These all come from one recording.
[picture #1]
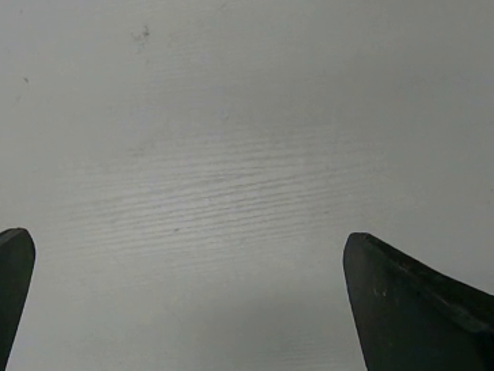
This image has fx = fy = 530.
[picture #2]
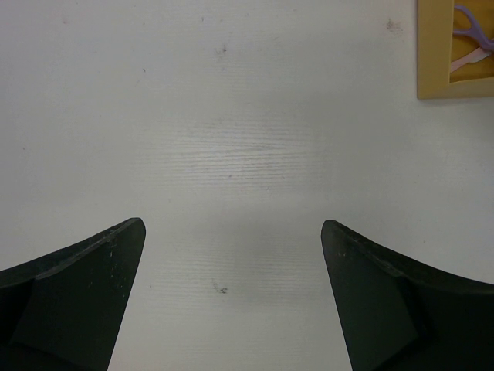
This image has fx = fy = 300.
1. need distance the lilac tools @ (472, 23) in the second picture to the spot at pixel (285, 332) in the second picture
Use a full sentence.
The distance separating the lilac tools @ (472, 23) in the second picture and the spot at pixel (285, 332) in the second picture is roughly 0.403m.
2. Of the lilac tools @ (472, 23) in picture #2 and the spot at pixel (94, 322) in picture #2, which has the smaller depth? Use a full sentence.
Between the lilac tools @ (472, 23) in picture #2 and the spot at pixel (94, 322) in picture #2, the lens is nearest to the spot at pixel (94, 322) in picture #2.
